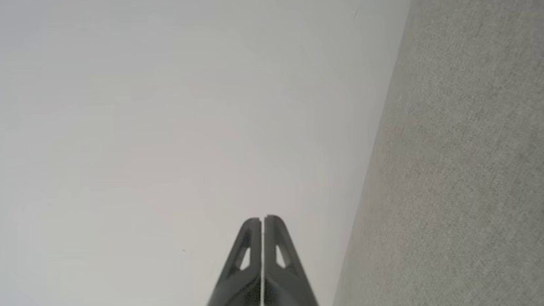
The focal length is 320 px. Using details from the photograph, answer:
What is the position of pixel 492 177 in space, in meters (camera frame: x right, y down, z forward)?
(0.125, 0.014, 0.186)

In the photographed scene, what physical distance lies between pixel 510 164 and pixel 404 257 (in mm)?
143

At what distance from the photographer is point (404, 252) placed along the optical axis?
288mm

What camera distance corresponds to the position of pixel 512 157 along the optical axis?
173 mm

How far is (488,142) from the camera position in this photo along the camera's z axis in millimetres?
190

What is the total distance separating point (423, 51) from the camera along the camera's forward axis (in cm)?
28.1

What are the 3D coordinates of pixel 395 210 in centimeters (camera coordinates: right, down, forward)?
(11.9, 5.6, 31.3)

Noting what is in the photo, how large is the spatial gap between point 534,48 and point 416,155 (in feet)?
0.412

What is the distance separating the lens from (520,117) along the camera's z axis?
0.554 feet

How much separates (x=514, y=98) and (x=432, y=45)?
10.8cm

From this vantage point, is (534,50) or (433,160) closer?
(534,50)

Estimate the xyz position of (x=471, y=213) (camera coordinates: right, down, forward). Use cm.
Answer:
(12.4, 3.8, 20.3)

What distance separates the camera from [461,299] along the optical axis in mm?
208

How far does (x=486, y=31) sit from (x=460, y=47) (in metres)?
0.026

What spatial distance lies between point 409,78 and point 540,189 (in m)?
0.171

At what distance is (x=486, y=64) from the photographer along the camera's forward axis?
0.644 ft

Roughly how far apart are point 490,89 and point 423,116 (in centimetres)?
7.8

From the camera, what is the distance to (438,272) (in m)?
0.233

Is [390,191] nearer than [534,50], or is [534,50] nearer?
[534,50]

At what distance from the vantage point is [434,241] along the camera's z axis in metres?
0.239
